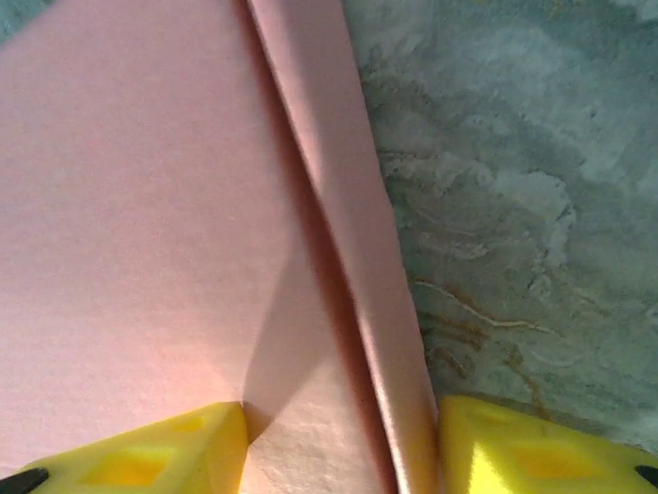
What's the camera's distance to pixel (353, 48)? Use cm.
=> 8.7 centimeters.
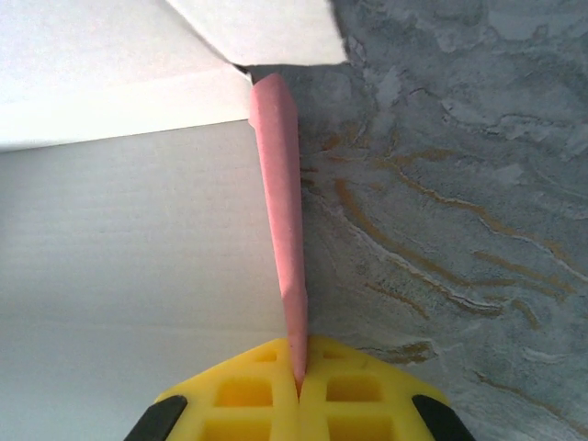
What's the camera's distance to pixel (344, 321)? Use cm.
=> 10.3 centimeters.
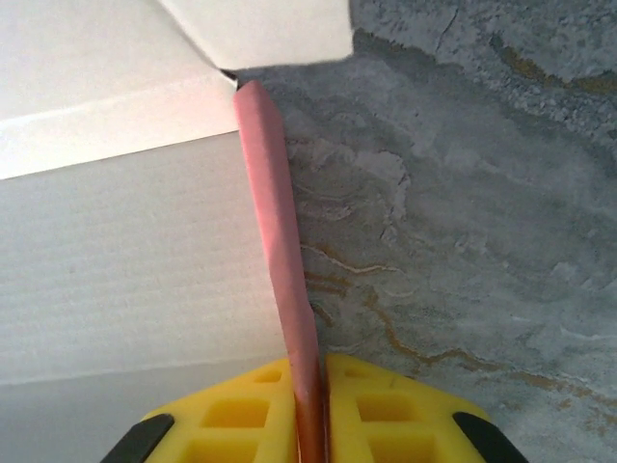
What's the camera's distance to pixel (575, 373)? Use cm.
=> 9.1 centimeters.
